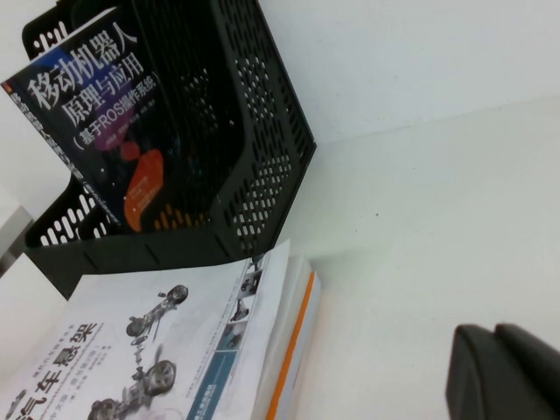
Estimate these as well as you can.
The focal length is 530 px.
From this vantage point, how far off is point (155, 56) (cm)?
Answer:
58.7 cm
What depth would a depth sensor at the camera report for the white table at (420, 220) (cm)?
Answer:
50.3 cm
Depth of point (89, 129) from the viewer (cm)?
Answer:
52.3 cm
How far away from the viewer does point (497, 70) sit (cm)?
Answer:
56.9 cm
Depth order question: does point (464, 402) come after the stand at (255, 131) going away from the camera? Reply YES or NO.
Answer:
NO
